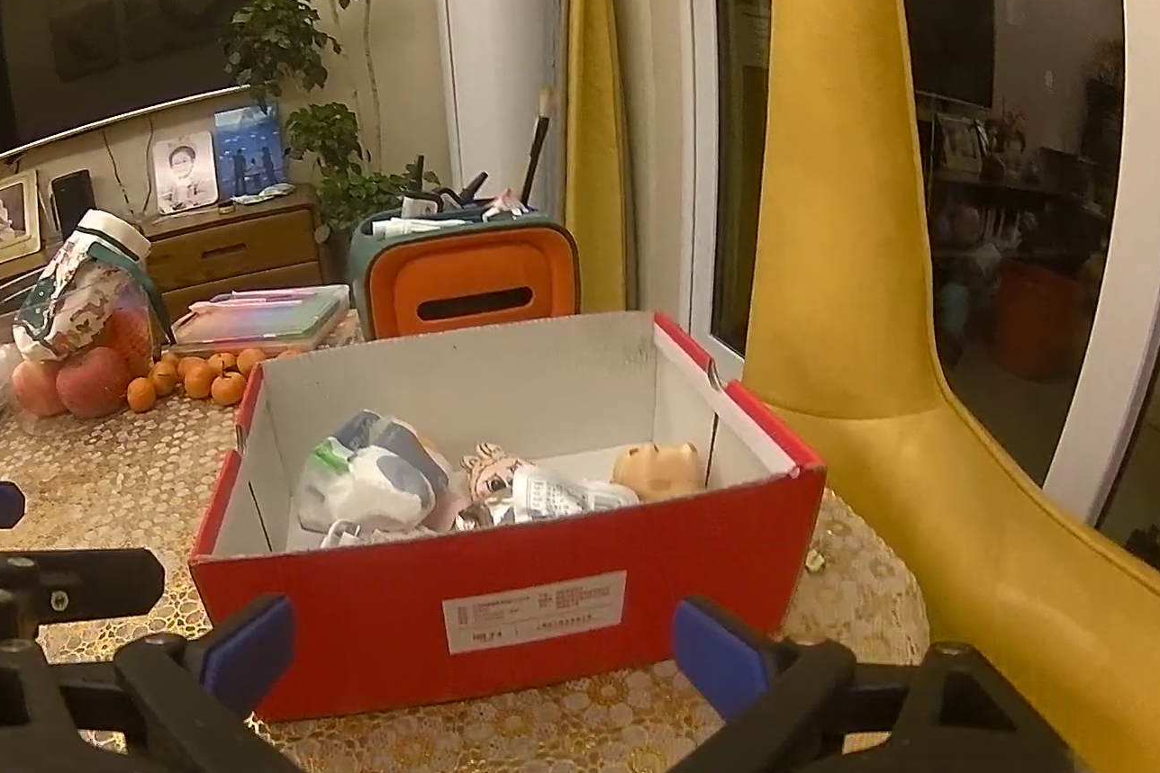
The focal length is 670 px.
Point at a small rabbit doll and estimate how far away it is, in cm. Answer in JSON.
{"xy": [493, 476], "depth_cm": 43.2}
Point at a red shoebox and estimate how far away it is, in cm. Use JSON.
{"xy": [341, 597], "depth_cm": 26.4}
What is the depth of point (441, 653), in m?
0.29
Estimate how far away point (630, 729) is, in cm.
29.3
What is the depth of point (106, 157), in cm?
170.8
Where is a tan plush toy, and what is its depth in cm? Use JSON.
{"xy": [656, 469], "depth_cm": 37.4}
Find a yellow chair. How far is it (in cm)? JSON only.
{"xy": [953, 462], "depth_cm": 43.8}
